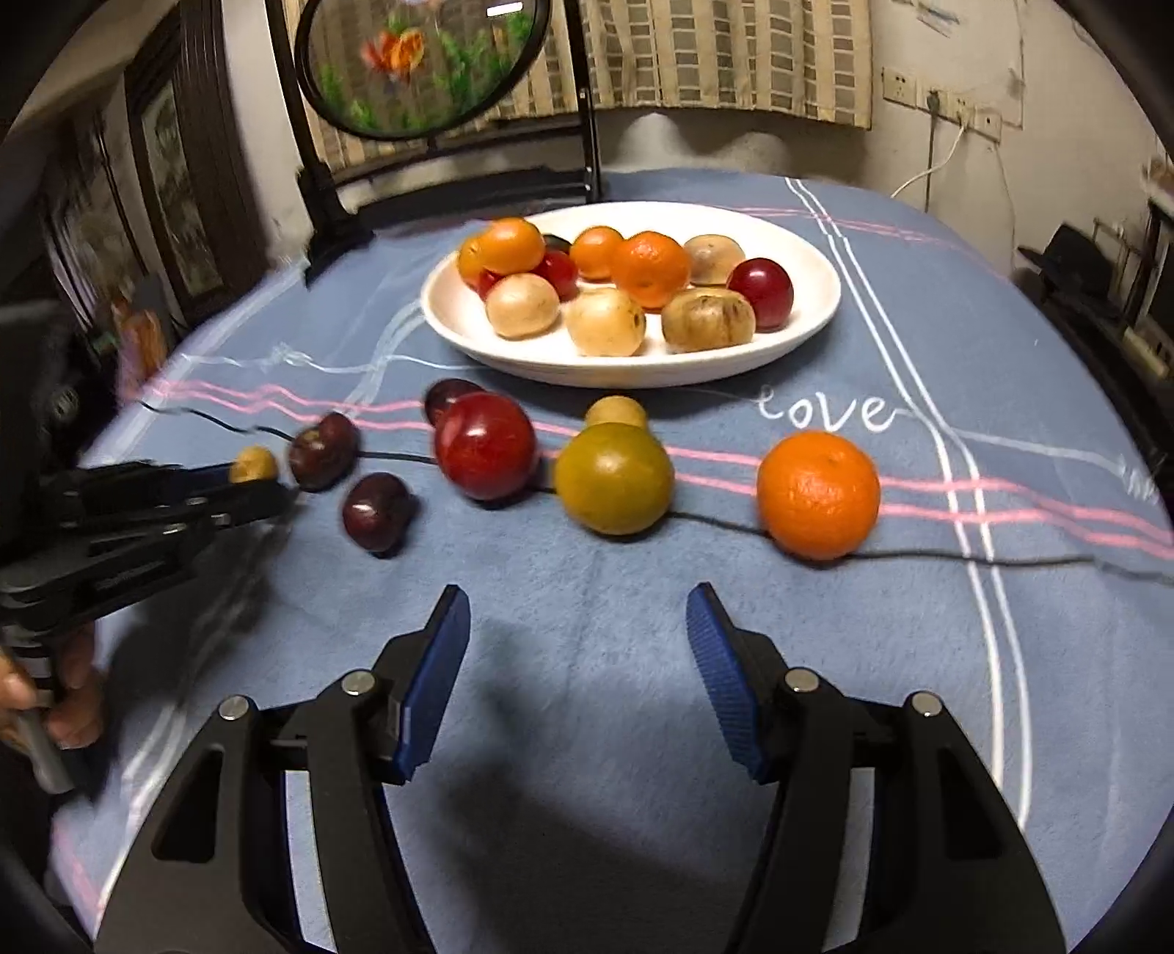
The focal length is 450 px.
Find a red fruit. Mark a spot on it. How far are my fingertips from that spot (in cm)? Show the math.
Where the fingertips would meet: at (584, 603), depth ~ 12.9 cm
Red fruit: at (483, 446), depth ~ 15.6 cm
Forward = object depth - fingertip depth = 15.6 - 12.9 = 2.7 cm
Right of the fingertips ~ -3.5 cm
Down from the fingertips ~ -4.8 cm
Straight-line distance = sqrt(forward**2 + right**2 + down**2) = sqrt(2.7**2 + (-3.5)**2 + (-4.8)**2) = 6.5 cm
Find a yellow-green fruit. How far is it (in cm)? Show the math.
Pixel: (613, 478)
Edge pixels: (577, 435), (654, 525)
Size in pixels = sqrt((654 - 577)**2 + (525 - 435)**2) = 118 px
Real size ~ 3.9 cm
Distance from the camera = focal length * real size / size in pixels = 450 * 3.9 / 118 = 14.9 cm
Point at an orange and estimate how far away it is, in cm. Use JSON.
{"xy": [817, 494], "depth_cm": 12.5}
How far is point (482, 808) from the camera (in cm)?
10.0
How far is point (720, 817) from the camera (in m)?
0.09
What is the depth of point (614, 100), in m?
0.69
